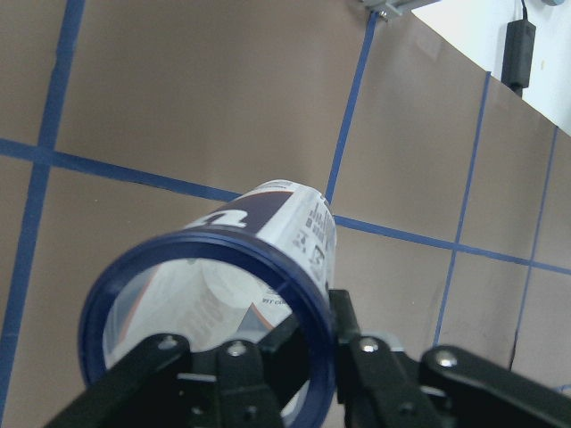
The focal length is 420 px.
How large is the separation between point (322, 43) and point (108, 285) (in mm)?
325

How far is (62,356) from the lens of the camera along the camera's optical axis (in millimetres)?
290

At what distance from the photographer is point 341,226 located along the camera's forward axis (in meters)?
0.43

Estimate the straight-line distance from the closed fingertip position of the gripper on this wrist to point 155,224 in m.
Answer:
0.20

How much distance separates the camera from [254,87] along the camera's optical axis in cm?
35.1

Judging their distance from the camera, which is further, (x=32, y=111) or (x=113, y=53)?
(x=113, y=53)

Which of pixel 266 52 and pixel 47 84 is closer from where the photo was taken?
pixel 47 84

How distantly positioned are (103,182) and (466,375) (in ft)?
0.87

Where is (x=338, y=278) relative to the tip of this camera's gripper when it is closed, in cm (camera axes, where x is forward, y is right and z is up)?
(27.7, 3.6, -3.1)

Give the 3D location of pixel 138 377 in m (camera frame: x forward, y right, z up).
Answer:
(0.095, -0.035, -0.038)

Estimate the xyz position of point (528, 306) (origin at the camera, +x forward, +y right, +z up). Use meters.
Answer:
(0.705, 0.399, -0.159)

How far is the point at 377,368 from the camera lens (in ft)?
0.33

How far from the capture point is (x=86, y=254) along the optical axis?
291 mm

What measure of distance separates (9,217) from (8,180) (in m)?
0.02

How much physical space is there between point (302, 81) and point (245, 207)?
9.46 inches

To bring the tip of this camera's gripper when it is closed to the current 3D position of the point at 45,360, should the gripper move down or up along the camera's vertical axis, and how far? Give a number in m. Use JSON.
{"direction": "down", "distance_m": 0.063}

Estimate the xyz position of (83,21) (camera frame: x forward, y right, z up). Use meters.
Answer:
(0.271, -0.137, 0.125)

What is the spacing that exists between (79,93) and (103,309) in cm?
19.9

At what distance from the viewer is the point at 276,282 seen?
4.68 inches

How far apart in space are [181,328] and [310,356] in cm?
8.1

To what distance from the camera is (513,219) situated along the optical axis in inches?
25.11

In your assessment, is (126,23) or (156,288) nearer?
(156,288)

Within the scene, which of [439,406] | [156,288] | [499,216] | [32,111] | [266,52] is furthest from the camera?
[499,216]

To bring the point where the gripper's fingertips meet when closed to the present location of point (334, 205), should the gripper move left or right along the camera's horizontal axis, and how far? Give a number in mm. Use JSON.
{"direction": "right", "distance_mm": 30}

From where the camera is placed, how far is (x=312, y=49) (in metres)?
0.38

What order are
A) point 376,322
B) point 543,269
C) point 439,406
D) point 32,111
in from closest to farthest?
point 439,406 < point 32,111 < point 376,322 < point 543,269

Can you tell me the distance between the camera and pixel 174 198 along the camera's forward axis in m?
0.32
